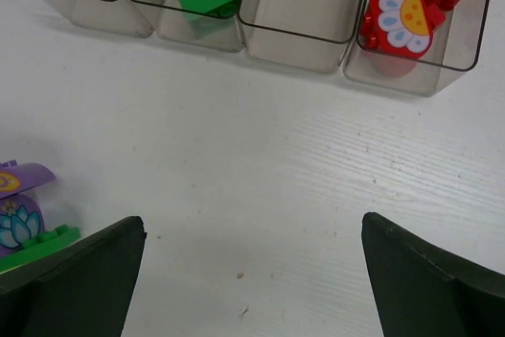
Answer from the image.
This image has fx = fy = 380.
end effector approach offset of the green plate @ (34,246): 49 mm
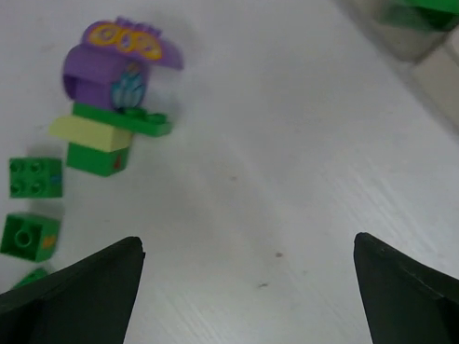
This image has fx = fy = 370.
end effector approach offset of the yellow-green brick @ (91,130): 119 mm
